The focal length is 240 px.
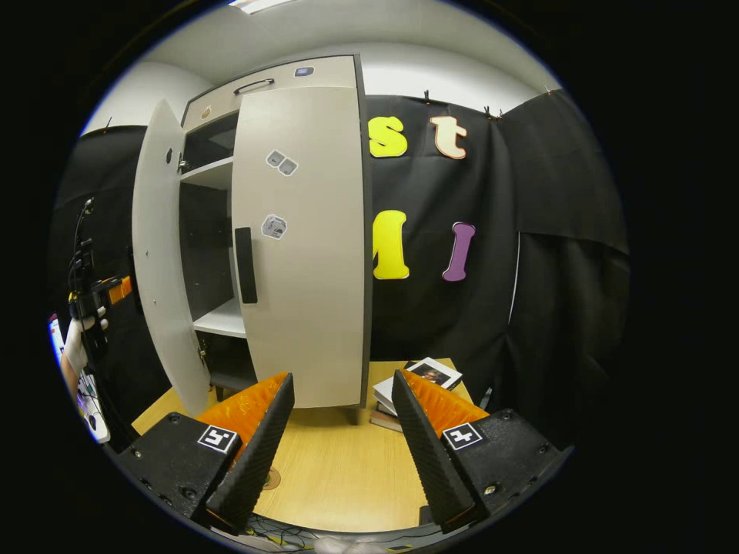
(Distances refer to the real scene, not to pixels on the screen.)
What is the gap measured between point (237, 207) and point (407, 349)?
3.104 feet

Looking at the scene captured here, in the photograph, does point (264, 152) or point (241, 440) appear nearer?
point (241, 440)

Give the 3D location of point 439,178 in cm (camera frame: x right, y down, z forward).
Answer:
(29.3, -44.8, 81.0)

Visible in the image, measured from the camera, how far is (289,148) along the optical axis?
1.119ft

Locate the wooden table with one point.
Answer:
[342, 470]

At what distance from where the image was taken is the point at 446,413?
0.292ft

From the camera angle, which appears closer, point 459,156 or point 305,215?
point 305,215

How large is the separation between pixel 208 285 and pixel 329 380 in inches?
18.49

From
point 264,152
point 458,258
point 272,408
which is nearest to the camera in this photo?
point 272,408

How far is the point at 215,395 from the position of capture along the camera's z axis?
0.544 m

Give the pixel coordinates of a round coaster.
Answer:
(271,478)

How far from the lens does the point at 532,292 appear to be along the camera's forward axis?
80.0cm

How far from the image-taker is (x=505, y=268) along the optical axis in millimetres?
899

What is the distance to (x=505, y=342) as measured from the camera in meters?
0.962

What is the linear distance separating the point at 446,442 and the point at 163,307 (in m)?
0.595

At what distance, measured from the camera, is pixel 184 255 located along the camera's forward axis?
0.458 meters

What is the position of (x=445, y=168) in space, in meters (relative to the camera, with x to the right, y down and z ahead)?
(0.324, -0.503, 0.799)

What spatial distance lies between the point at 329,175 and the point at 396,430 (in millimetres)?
707

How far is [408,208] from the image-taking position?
33.56 inches
